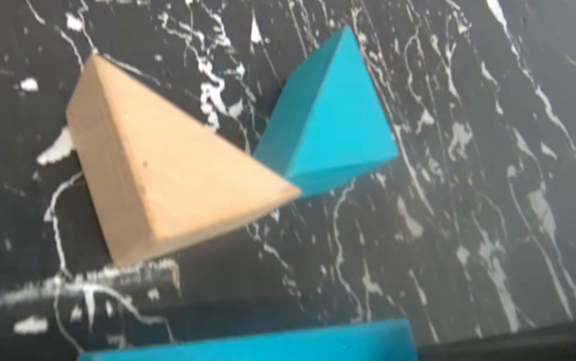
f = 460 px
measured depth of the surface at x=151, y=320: 11.0 centimetres.
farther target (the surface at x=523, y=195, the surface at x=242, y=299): The surface at x=523, y=195.
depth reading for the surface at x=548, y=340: 12.6 centimetres.
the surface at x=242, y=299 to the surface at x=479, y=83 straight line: 16.3 centimetres.
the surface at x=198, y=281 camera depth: 12.1 centimetres.
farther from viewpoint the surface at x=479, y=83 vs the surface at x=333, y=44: The surface at x=479, y=83.
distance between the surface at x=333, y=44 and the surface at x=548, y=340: 8.6 centimetres.
